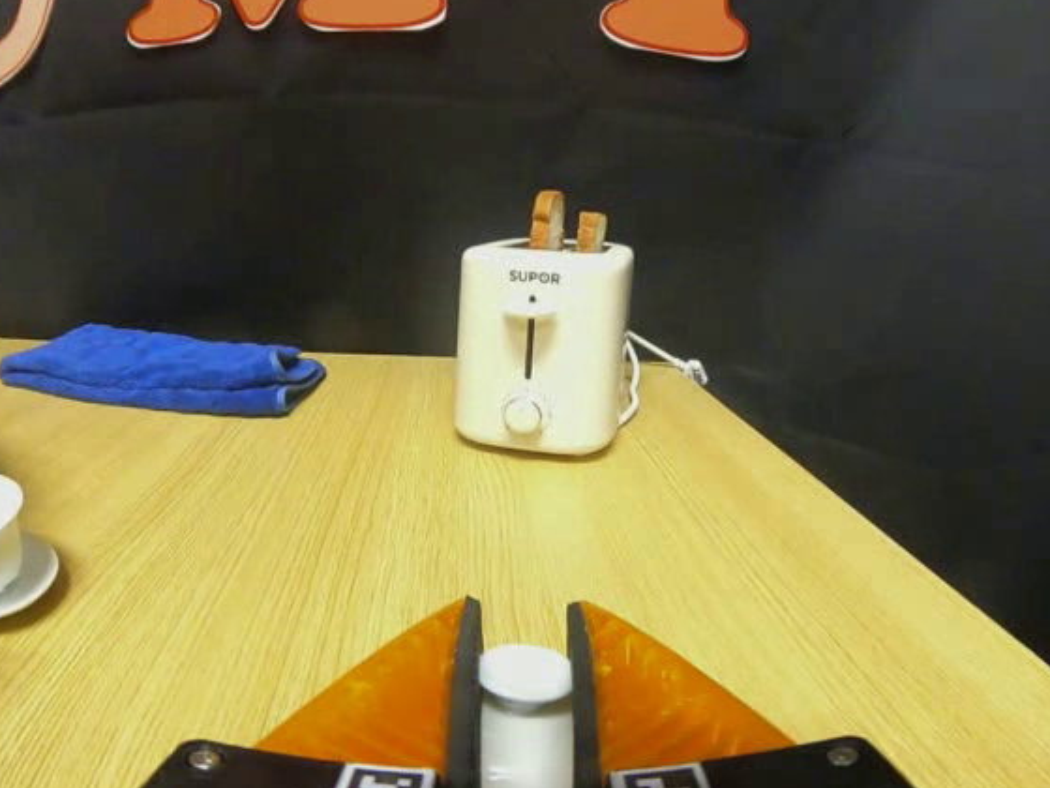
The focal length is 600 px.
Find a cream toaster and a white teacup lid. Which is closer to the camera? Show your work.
Cream toaster: pixel (540, 344), depth ≈ 42.7 cm
White teacup lid: pixel (525, 757), depth ≈ 8.7 cm
Compare the depths: 8.7 < 42.7
Answer: white teacup lid
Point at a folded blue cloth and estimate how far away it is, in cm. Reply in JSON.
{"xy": [160, 372], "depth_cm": 50.8}
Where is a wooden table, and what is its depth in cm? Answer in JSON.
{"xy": [362, 541], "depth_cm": 31.1}
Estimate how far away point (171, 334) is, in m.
0.615
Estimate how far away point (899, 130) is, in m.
0.547
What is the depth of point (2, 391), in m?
0.465
